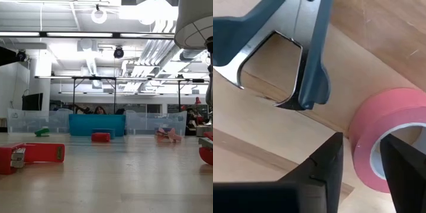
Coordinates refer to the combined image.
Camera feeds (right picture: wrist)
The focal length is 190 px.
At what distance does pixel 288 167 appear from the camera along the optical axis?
133 millimetres

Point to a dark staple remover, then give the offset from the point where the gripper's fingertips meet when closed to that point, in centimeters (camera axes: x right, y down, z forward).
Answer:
(313,76), offset (-2.8, -3.2, -2.5)

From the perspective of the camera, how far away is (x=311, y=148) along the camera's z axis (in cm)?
12.6

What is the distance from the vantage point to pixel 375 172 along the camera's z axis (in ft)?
0.338

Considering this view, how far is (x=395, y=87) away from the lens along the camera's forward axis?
104mm

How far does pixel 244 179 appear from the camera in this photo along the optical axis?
0.457 feet

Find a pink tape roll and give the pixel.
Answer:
(408, 133)

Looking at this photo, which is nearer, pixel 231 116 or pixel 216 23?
pixel 216 23

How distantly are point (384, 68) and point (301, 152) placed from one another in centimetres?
7.4

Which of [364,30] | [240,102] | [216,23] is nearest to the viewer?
[216,23]

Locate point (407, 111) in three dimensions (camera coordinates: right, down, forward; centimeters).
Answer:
(4.2, 0.2, 8.7)

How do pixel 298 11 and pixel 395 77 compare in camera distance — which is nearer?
pixel 298 11

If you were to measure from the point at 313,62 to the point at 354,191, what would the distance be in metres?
0.108

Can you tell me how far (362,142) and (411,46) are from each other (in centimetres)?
5.5

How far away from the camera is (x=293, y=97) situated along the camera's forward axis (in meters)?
0.084

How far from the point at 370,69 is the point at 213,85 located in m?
0.084

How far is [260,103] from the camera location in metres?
0.113

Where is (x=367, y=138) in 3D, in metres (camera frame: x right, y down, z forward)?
(0.024, 0.016, 0.094)

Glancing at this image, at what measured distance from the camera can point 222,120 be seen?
120 mm
